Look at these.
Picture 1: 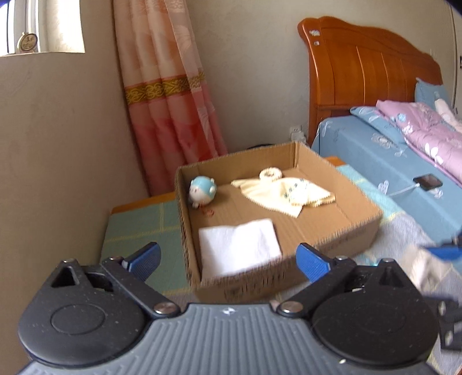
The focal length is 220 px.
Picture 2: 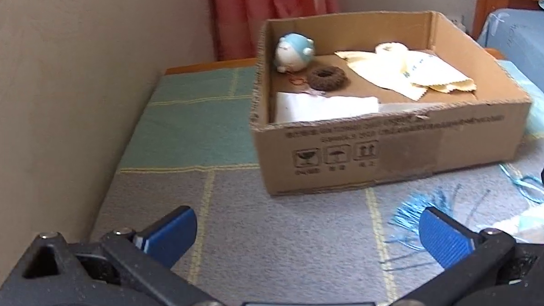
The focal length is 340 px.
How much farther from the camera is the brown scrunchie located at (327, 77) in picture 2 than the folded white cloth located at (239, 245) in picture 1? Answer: 11.4 cm.
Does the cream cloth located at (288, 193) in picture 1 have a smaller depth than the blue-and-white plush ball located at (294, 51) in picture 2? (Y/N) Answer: Y.
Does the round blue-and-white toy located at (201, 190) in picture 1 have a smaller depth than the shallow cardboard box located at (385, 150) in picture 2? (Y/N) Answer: N.
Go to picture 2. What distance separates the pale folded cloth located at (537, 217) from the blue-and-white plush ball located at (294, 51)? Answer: 32.6 cm.
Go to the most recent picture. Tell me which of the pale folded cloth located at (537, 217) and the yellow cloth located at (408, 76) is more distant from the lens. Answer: The yellow cloth.
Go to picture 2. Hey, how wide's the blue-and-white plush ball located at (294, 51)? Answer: 5.0 cm.
